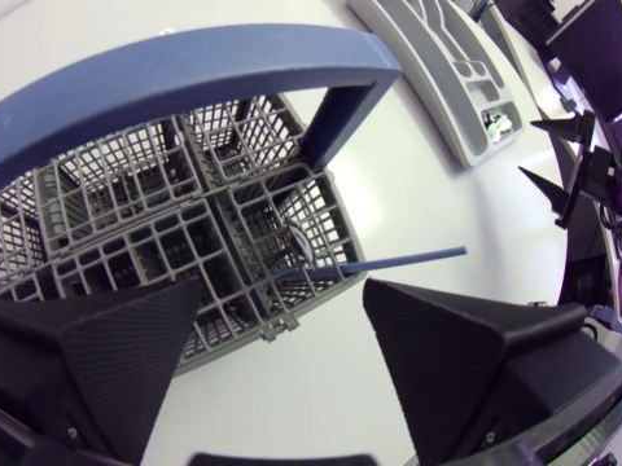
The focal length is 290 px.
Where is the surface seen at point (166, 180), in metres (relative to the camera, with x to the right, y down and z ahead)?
(-0.069, -0.025, 0.127)

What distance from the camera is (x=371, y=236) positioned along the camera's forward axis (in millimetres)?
306

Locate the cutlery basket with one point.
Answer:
(113, 253)

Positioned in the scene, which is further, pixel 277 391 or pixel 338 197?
pixel 277 391

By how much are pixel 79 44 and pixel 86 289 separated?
0.34 meters

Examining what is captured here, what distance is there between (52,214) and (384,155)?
0.33 meters

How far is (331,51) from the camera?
2.45 inches

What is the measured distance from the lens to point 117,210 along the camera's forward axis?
11.9 cm

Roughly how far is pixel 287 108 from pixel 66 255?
0.477 feet

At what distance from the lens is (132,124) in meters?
0.04

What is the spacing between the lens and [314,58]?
58 mm

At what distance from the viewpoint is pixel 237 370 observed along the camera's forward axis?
0.23m

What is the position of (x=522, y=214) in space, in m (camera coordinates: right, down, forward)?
(0.389, -0.025, 0.434)

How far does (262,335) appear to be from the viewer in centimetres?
13.3

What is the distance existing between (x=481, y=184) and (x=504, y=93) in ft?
0.74

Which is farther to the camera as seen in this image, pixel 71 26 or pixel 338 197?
pixel 71 26

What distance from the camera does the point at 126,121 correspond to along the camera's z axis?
0.139 ft

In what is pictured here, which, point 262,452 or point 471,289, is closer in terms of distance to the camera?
point 262,452
